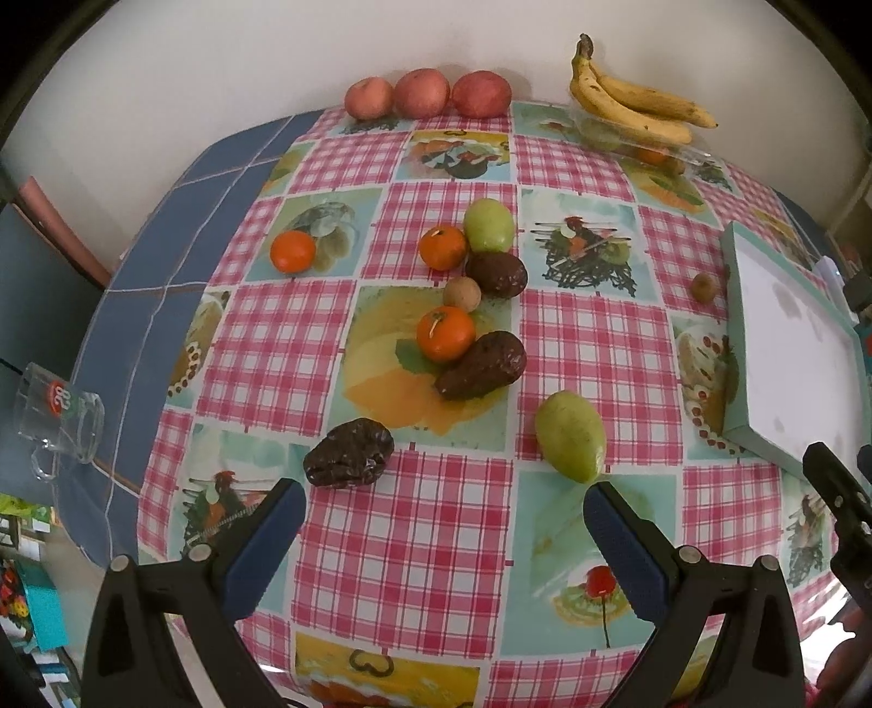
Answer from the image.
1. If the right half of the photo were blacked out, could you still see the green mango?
no
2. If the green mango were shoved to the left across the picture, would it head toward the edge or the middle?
the middle
